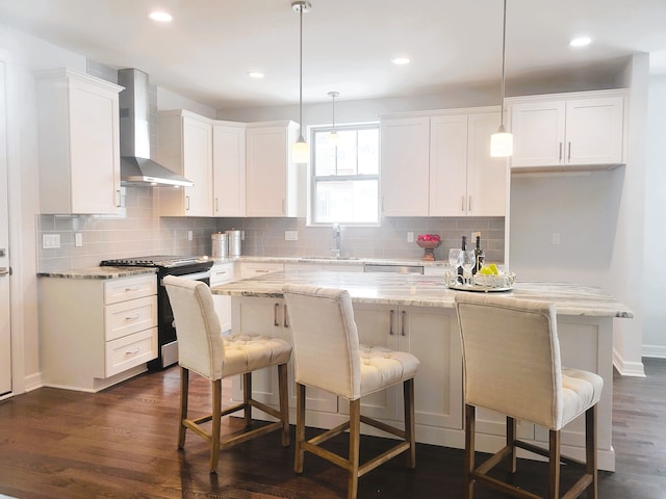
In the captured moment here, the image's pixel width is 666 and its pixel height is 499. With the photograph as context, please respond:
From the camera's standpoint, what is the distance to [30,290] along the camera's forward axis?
376 cm

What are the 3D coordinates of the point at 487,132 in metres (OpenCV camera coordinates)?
(1.53, -1.16, 4.88)

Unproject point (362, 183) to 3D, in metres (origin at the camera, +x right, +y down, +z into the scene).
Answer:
(0.35, -0.78, 5.84)

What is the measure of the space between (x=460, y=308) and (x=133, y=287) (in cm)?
289

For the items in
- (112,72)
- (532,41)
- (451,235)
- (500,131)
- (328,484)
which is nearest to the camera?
(328,484)

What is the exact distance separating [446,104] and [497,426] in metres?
3.68

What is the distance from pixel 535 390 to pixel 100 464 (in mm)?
2216

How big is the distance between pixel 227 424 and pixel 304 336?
1.13 metres

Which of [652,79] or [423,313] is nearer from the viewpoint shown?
[423,313]

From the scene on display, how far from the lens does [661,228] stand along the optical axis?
4.69 metres

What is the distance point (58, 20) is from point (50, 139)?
0.87m

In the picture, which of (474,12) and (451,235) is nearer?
(474,12)

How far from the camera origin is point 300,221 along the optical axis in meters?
6.00

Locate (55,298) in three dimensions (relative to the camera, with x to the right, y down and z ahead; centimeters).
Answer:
(-215, 38, 382)

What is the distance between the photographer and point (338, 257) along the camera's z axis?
18.3 feet

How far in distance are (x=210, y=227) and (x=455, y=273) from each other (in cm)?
408

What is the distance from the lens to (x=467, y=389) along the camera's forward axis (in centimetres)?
218

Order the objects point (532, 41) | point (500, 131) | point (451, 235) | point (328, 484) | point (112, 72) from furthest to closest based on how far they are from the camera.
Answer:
point (451, 235), point (112, 72), point (532, 41), point (500, 131), point (328, 484)

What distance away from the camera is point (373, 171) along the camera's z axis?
18.9ft

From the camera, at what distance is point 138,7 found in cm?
326

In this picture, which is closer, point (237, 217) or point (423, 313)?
point (423, 313)

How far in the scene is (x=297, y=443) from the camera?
2.49 metres

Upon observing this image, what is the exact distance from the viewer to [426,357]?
9.05ft
